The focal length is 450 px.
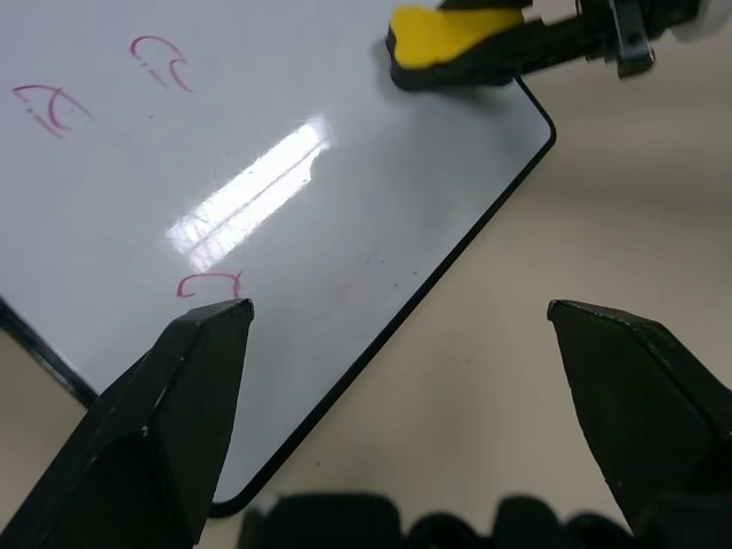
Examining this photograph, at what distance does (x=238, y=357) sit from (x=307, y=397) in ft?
0.27

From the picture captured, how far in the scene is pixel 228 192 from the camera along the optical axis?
7.00 inches

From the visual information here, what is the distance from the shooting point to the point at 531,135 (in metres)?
0.27

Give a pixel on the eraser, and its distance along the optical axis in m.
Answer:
(452, 41), 0.212 m

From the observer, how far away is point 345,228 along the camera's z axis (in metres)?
0.20

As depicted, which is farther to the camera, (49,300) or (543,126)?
(543,126)

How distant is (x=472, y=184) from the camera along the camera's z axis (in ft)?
0.78

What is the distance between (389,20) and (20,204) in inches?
7.61

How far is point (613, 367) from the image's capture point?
0.08 meters

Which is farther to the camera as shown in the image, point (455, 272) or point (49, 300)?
point (455, 272)

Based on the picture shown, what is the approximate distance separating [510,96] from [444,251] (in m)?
0.12

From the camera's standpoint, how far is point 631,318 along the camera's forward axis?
8.0 cm

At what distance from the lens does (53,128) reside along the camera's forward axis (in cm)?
15.4

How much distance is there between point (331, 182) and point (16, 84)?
11.7 cm

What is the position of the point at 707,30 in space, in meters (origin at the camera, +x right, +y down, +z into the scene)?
(0.146, -0.106, 0.190)

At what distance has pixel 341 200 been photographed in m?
0.20

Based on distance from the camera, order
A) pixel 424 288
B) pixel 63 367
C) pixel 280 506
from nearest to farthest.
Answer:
1. pixel 280 506
2. pixel 63 367
3. pixel 424 288

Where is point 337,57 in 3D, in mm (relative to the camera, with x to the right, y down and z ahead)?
(-14, -107, 218)
